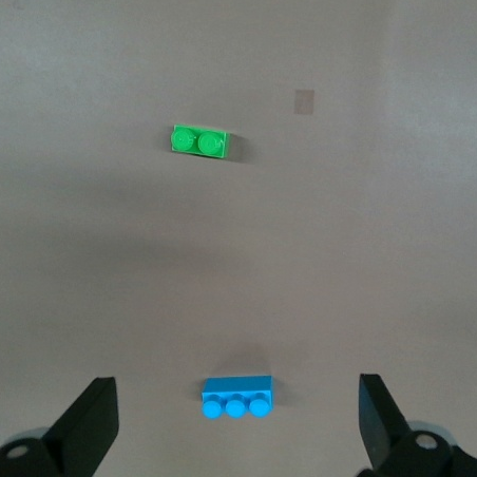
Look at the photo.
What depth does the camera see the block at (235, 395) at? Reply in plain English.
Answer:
Maybe 55.1 cm.
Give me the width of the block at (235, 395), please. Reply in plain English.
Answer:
Maybe 5.5 cm.
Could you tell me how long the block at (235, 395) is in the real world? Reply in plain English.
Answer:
9.4 cm end to end.
